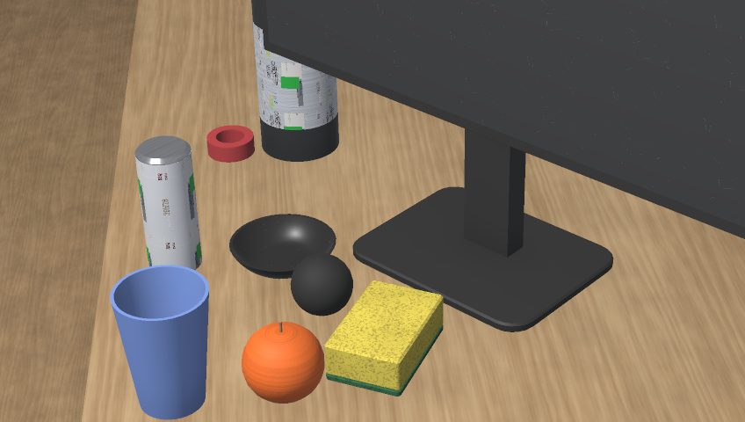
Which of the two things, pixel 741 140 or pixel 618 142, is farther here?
pixel 618 142

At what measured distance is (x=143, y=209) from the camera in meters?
1.43

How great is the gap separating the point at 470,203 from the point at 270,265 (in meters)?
0.21

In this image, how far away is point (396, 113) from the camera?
68.53 inches

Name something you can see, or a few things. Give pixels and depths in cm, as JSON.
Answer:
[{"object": "sponge", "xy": [384, 338], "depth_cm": 129.9}, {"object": "bowl", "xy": [280, 243], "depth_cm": 149.6}]

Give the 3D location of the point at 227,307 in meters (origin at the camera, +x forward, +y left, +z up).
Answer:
(1.413, 0.137, -0.091)

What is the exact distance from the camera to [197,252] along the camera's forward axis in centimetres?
145.7

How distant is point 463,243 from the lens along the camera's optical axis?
148.0cm

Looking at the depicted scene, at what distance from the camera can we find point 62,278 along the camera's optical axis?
2.94 meters

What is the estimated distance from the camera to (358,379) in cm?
129.7

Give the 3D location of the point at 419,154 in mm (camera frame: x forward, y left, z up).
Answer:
(1657, -52, 63)

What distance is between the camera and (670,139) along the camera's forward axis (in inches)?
48.92

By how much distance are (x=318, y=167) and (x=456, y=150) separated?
157mm

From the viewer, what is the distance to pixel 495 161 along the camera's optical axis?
141.2 cm

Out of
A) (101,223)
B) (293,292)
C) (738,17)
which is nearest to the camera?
(738,17)

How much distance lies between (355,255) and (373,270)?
27 mm

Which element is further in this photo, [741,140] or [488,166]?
[488,166]

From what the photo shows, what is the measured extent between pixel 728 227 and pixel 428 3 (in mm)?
348
